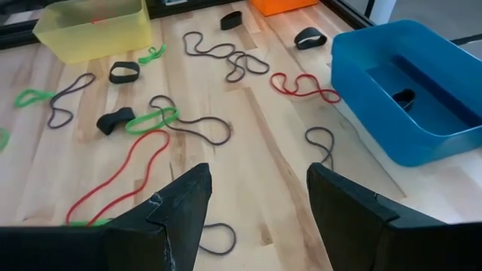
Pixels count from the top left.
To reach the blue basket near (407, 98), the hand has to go right.
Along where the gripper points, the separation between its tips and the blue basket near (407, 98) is 20.9 centimeters.
